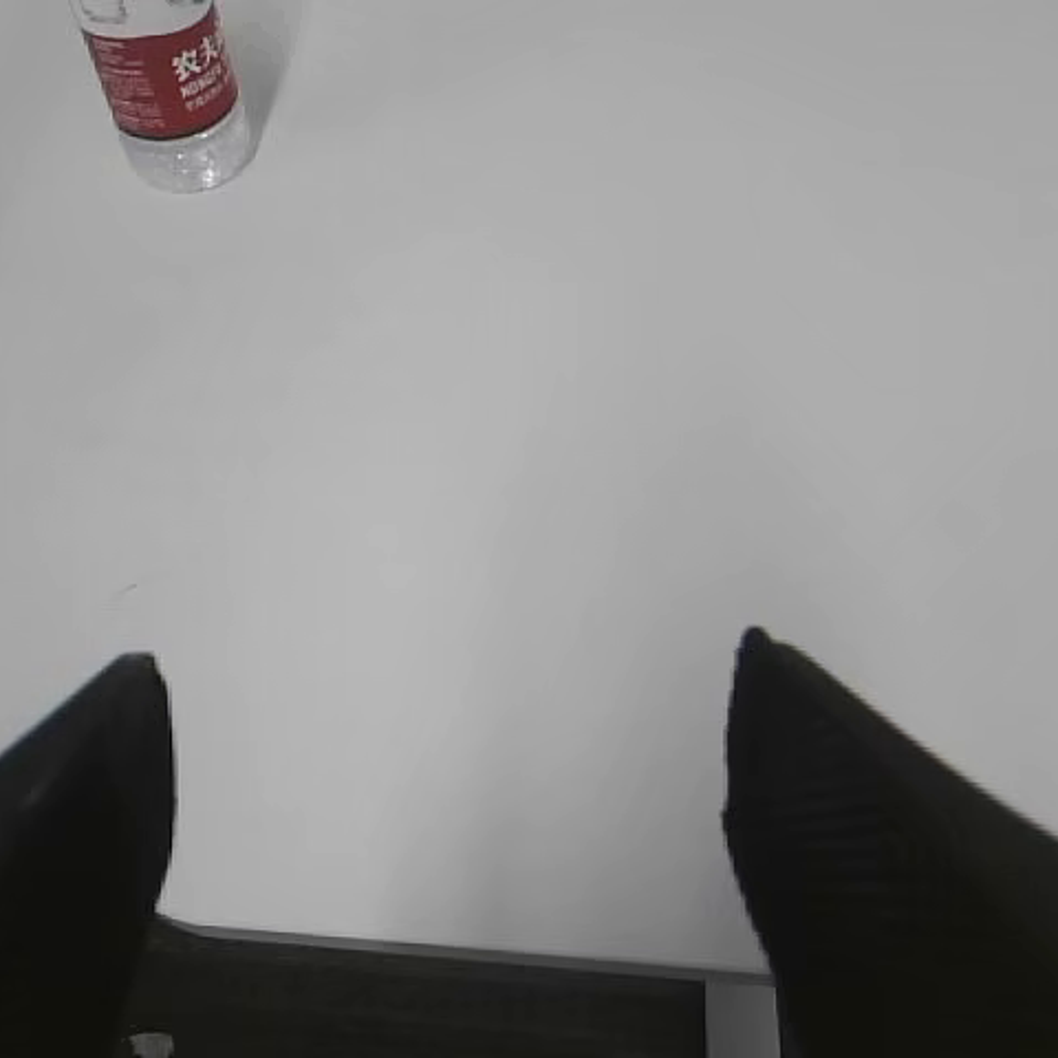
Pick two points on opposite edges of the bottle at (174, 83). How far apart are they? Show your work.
Physical size ≈ 5.9 cm
Endpoints: (111, 103), (231, 66)
Size in pixels = √((231 − 111)² + (103 − 66)²) = 126 px
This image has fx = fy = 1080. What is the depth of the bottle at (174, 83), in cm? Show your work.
Distance from the camera = focal length × physical size / size in pixels = 1080 × 5.9 / 126 = 50.6 cm
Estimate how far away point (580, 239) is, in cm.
52.2
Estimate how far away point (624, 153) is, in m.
0.557
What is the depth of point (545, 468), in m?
0.444
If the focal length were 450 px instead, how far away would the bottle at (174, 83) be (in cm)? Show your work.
Distance from the camera = focal length × physical size / size in pixels = 450 × 5.9 / 126 = 21.1 cm
